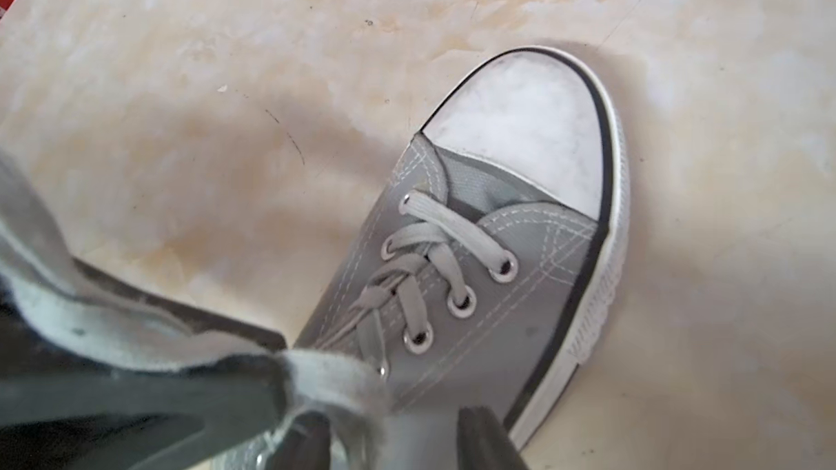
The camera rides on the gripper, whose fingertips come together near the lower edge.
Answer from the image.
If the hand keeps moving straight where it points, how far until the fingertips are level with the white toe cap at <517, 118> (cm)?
About 9.6cm.
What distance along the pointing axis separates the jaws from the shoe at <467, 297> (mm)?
About 53mm.
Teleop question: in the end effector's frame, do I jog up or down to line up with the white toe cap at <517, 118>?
Up.
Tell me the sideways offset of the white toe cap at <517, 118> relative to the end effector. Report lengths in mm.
46mm right.
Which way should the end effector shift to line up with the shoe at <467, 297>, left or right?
Right.
